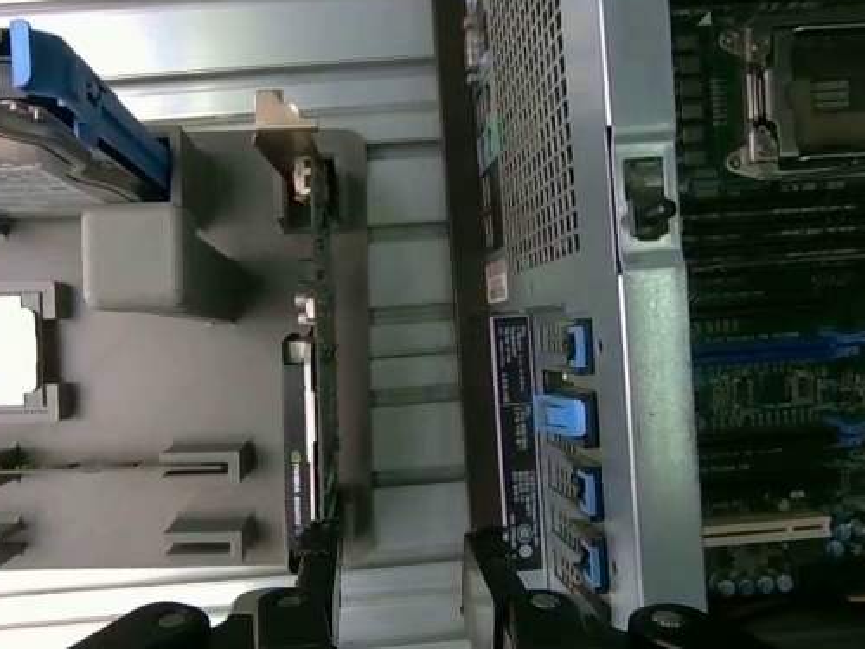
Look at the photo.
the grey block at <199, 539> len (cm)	4
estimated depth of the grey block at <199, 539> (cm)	30
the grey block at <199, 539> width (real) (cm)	2
